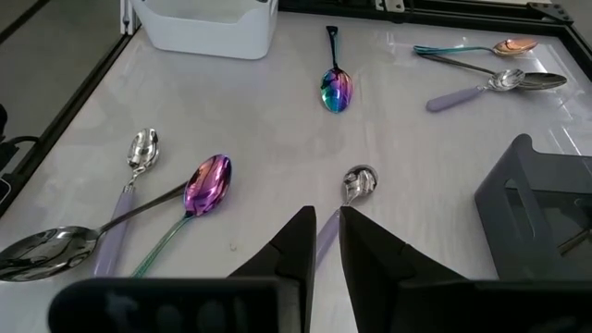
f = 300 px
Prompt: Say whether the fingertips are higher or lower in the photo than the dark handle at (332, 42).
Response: Lower

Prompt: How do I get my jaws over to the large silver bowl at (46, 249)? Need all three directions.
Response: Left 21.8cm, down 9.2cm and forward 10.9cm

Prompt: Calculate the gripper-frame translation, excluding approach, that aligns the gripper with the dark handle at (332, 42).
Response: Right 4.1cm and up 7.7cm

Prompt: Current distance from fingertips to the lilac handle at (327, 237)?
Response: Approximately 19.3cm

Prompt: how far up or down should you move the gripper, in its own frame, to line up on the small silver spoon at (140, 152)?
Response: Down 4.1cm

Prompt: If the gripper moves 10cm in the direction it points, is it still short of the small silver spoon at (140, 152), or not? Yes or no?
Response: Yes

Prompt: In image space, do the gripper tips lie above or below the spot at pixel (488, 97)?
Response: Below

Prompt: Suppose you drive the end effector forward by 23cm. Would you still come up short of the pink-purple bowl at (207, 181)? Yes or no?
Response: No

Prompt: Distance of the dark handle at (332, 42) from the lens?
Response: Approximately 47.8cm

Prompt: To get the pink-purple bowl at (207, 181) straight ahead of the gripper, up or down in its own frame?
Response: Down

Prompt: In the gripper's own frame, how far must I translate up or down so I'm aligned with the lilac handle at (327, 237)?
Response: Down 11.1cm

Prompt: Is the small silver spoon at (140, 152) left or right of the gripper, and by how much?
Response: Left 18.4cm

